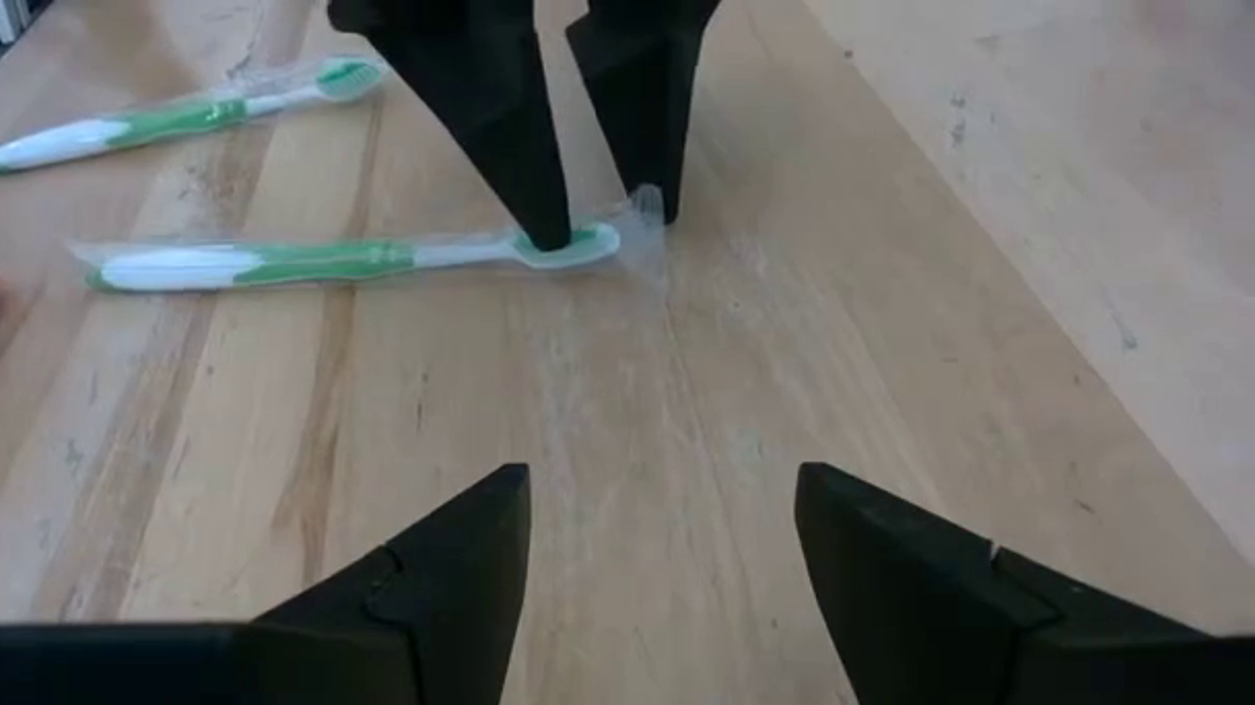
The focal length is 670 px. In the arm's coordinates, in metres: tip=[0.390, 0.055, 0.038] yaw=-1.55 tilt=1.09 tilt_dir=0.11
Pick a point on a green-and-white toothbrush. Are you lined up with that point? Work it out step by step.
Green-and-white toothbrush: pixel (149, 266)
Where the gripper would land if it went straight down: (682, 587)
Offset right in the image ≈ -0.169 m
Offset up in the image ≈ 0.116 m
Image right, in the arm's axes = (cos(yaw), sin(yaw)) = (cos(-1.55), sin(-1.55)) = (0.021, -1.000)
Image up, in the arm's axes = (-sin(yaw), cos(yaw)) = (1.000, 0.021)
Move = offset right × image right + offset up × image up = -0.169 × (0.021, -1.000) + 0.116 × (1.000, 0.021) = (0.112, 0.171) m
Goal = tip + move = (0.390, 0.055) + (0.112, 0.171) = (0.502, 0.226) m
Length of the move = √(0.112² + 0.171²) = 0.204 m
Lined up (within 0.02 m)? 0.204 ≥ 0.02, so no
